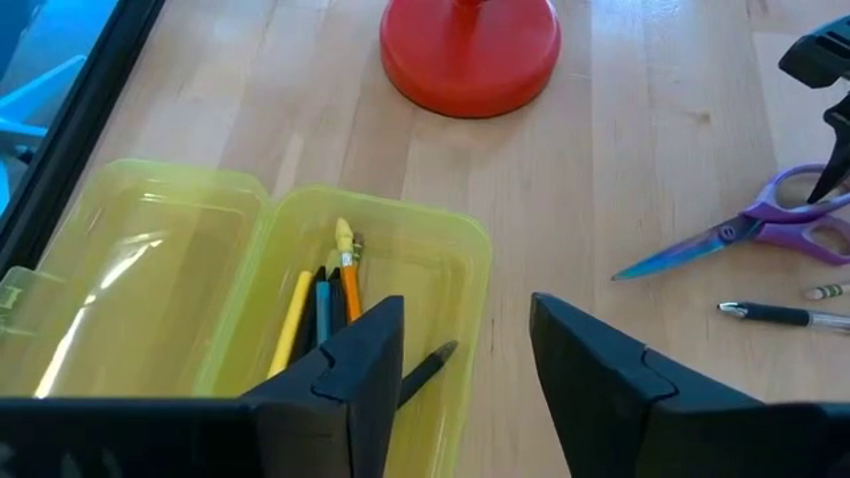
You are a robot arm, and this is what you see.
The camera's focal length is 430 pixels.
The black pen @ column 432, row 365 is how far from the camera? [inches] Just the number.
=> 10.5
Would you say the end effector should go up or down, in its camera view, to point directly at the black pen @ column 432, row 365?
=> down
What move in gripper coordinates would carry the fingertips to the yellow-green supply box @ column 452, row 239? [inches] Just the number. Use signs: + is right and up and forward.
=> (0.2, -1.8, 7.6)
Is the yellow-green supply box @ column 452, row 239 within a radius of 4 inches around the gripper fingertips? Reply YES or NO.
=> NO
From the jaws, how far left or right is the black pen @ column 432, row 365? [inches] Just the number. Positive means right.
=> -0.3
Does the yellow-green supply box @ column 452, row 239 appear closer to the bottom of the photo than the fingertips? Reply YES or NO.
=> NO
